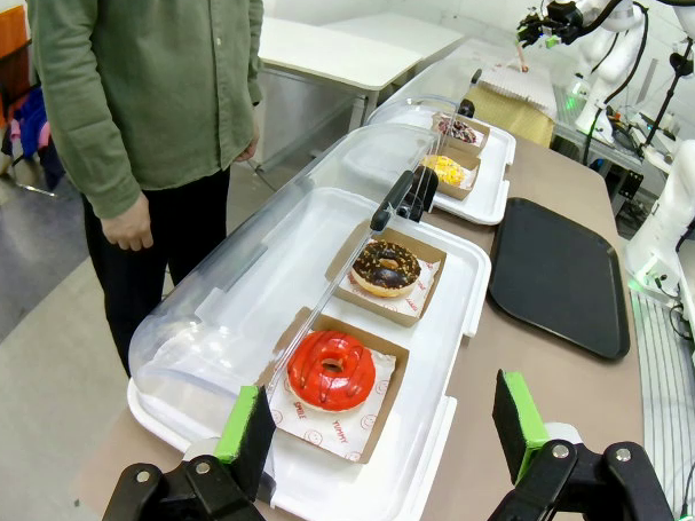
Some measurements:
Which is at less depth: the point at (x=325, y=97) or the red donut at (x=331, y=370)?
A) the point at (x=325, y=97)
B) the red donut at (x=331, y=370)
B
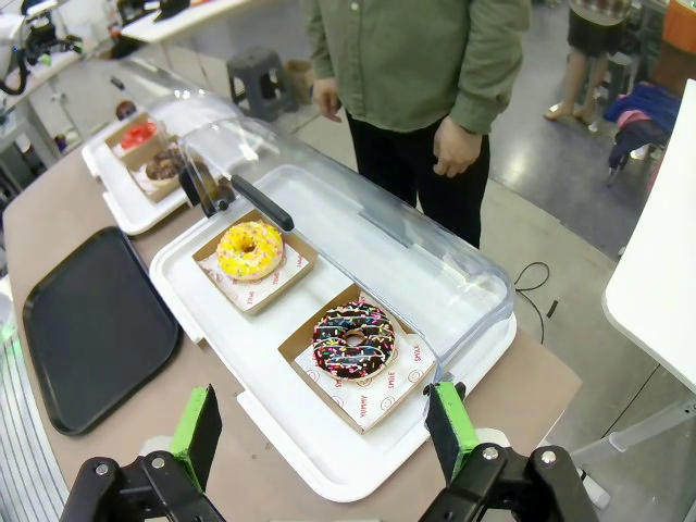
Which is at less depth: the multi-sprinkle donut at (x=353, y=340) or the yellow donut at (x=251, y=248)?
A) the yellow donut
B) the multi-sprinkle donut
B
